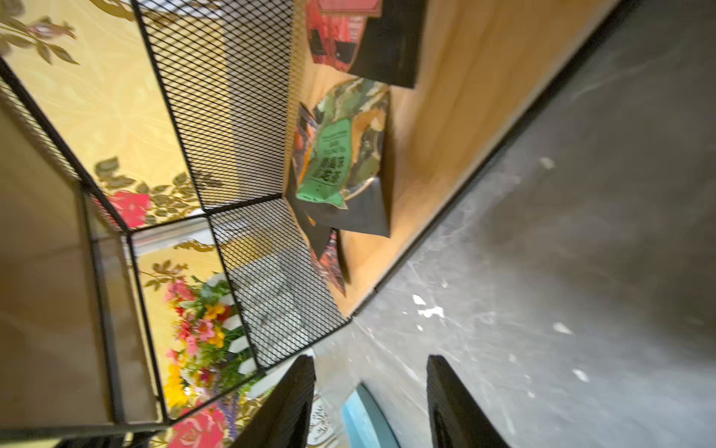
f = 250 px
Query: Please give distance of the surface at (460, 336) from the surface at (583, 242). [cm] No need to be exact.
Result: 8 centimetres.
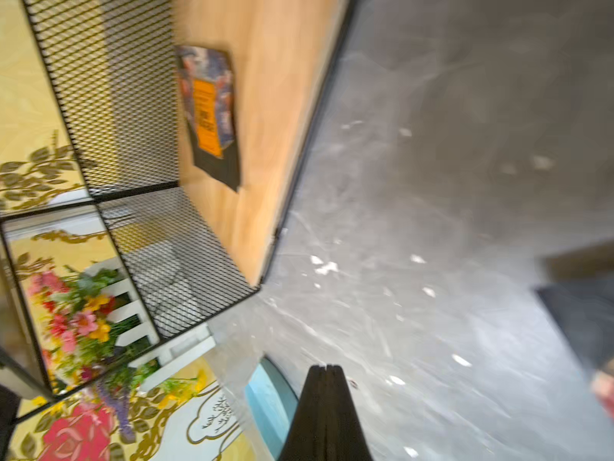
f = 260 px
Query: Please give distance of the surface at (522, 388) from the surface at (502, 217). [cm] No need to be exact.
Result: 8 centimetres.
